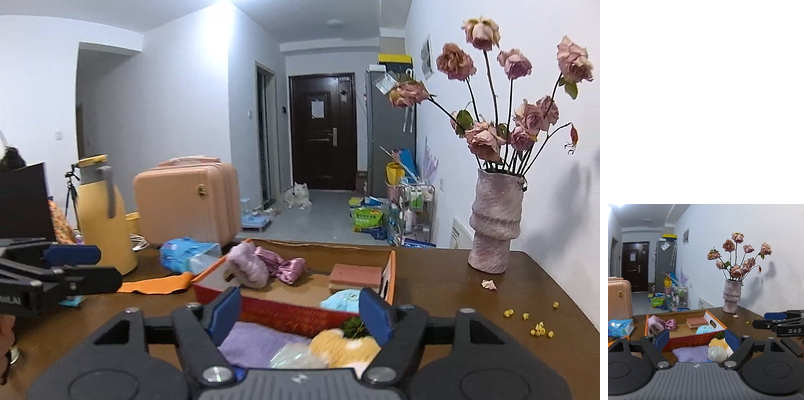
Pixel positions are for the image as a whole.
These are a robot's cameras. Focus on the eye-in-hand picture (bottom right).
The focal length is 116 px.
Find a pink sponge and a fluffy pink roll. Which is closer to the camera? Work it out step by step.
Pink sponge: at (697, 321), depth ≈ 59.9 cm
Fluffy pink roll: at (653, 322), depth ≈ 45.1 cm
Compare the depths: 45.1 < 59.9
Closer: fluffy pink roll
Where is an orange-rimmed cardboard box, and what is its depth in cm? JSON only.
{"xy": [689, 342], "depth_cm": 41.2}
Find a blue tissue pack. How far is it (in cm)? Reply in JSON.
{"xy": [619, 327], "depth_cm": 42.8}
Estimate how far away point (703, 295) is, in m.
1.731
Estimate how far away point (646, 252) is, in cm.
405.8
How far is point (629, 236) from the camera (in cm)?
350.1
